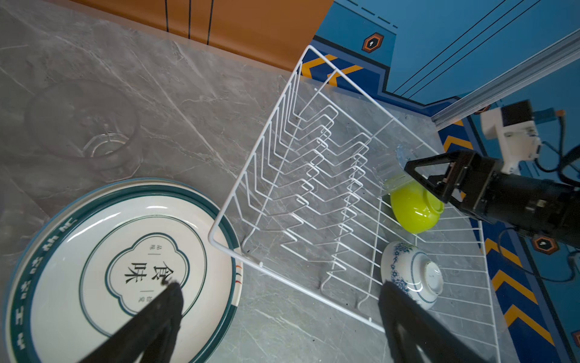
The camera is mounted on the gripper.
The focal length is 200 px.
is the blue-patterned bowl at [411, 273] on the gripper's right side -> Yes.
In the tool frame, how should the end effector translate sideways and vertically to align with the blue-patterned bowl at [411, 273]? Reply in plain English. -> The alignment correction needed for the blue-patterned bowl at [411, 273] in the end effector's frame is 8.6 inches right and 7.8 inches down.
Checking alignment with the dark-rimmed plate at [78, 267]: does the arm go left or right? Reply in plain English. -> Relative to the gripper, the dark-rimmed plate is on the left.
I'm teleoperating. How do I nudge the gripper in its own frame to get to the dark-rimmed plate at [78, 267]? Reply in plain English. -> The hand-frame displacement from the fingertips to the dark-rimmed plate at [78, 267] is 7.9 inches left, 3.0 inches down and 3.3 inches forward.
